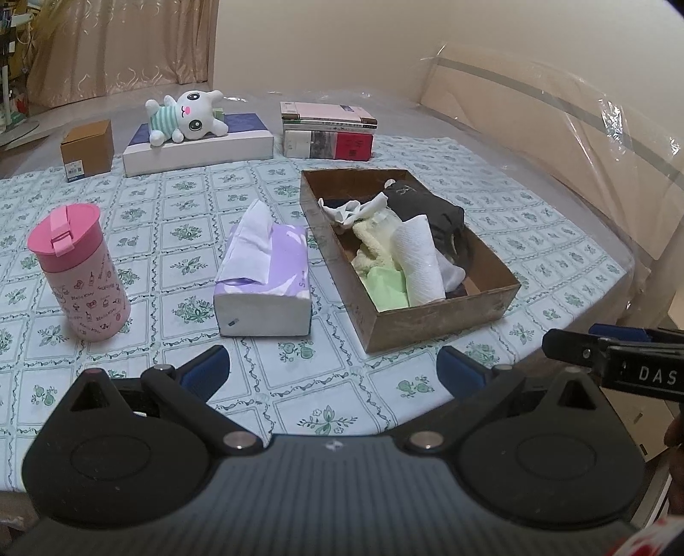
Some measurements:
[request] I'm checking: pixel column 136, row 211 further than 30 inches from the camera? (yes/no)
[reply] No.
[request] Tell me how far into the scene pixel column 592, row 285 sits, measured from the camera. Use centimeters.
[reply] 53.0 centimeters.
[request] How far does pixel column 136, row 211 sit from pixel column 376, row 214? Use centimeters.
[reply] 42.3 centimeters.
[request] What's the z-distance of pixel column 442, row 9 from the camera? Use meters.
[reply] 1.327 meters.
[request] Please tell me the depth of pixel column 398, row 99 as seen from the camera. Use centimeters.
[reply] 163.7 centimeters.
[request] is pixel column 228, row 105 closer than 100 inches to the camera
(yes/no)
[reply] Yes.
